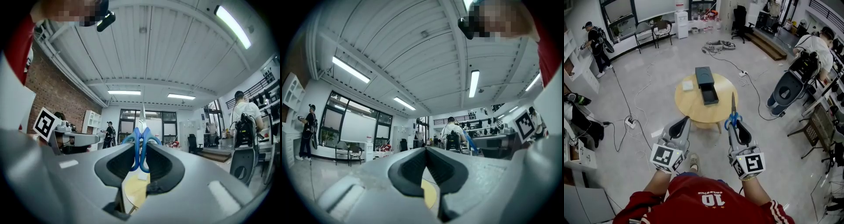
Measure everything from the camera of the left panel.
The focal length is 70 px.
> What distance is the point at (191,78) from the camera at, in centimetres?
Approximately 165.3 cm.
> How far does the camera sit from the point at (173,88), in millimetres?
Somewhere near 2291 mm.
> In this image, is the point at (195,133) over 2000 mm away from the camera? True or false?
True
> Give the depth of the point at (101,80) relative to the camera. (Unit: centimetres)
Maybe 184.8 cm.
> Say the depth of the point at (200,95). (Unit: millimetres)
The camera is 2366 mm from the point at (200,95).
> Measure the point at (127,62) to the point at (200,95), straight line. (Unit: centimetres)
roughly 325.7 cm
